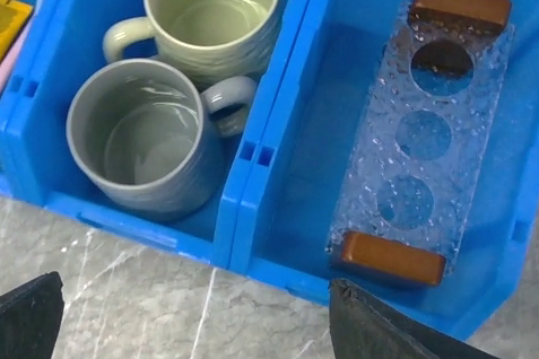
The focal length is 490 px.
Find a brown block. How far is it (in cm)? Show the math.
Pixel: (375, 255)
Opposite edges: (341, 248), (443, 272)
Apparent span = √((443 - 341)² + (272 - 248)²) = 105 px
Real span ≈ 6.0 cm
Depth = focal length × real span / apparent span = 490 × 6.0 / 105 = 28.0 cm
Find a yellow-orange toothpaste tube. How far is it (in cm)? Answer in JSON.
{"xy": [2, 12], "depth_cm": 43.0}
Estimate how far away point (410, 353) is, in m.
0.087
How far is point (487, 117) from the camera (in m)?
0.308
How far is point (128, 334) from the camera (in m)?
0.385
